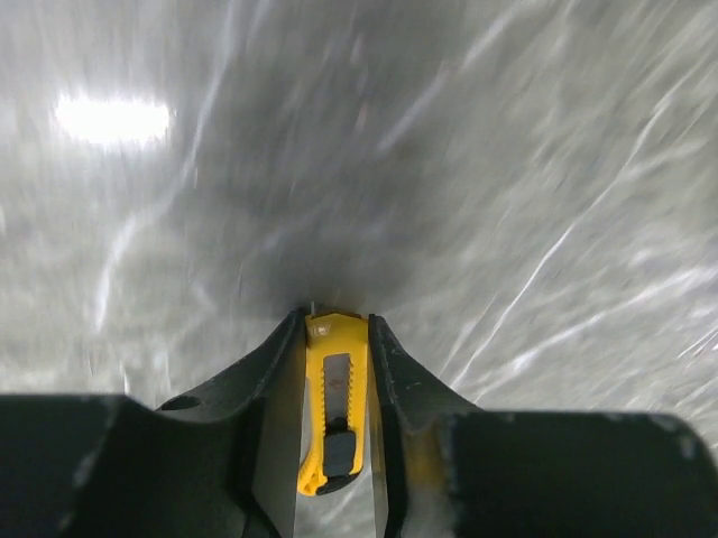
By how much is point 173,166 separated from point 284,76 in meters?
0.04

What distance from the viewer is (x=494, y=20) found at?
10.3cm

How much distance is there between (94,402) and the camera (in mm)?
35

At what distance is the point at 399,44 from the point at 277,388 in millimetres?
82

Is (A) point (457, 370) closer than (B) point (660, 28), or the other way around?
(B) point (660, 28)

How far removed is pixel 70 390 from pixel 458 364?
0.15 m

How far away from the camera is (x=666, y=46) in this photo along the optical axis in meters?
0.12

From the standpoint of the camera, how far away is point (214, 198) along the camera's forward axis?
0.12 meters

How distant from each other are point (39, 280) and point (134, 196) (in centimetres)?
3.9

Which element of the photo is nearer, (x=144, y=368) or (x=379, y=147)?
(x=379, y=147)

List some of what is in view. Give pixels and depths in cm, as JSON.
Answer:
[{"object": "knife", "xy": [334, 402], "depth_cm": 17.2}]

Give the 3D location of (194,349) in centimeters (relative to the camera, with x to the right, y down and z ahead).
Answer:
(-5.6, 2.7, 15.1)

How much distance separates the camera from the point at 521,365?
20.2 cm

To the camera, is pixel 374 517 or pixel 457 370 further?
pixel 374 517

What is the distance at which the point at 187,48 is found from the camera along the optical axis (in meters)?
0.09

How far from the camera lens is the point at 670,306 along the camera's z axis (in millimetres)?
197

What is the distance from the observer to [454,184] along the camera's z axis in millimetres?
130

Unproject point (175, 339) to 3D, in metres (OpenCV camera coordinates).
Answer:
(-0.061, 0.022, 0.146)
